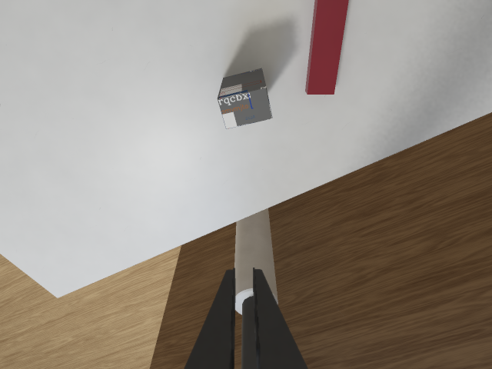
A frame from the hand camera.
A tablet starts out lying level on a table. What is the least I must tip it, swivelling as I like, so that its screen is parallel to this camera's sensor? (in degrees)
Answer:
31
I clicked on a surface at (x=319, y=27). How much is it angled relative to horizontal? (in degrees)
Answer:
1
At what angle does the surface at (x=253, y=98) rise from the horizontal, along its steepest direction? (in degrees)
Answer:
0
